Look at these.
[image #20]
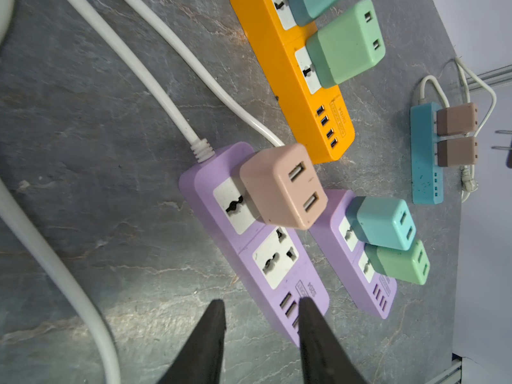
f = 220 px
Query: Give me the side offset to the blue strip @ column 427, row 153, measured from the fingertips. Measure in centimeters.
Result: right 28.7
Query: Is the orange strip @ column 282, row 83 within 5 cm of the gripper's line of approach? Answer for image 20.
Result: No.
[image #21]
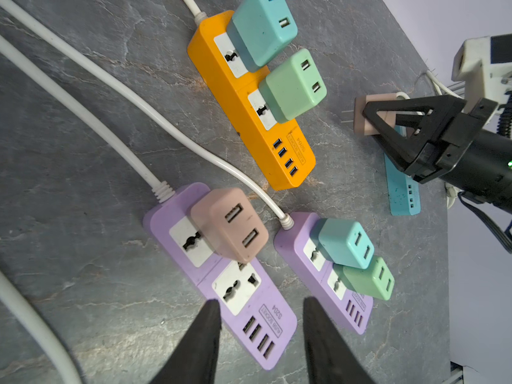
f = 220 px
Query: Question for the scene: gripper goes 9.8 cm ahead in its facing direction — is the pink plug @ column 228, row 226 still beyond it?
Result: No.
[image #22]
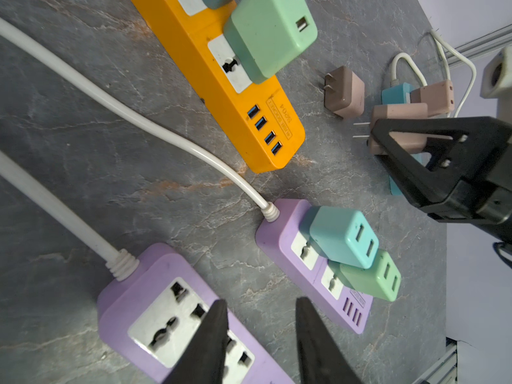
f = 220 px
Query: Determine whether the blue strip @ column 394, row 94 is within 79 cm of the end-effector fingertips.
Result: Yes.
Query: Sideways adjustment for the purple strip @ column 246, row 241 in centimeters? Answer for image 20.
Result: left 0.6
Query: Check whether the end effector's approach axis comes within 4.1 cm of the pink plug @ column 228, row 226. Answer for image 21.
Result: Yes.
